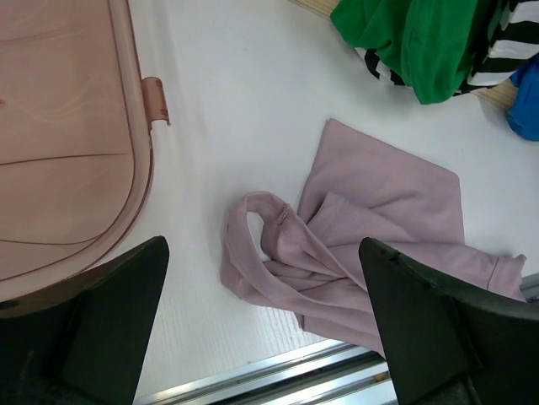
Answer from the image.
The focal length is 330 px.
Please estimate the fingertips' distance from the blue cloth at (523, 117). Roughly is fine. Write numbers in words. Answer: Seventeen inches
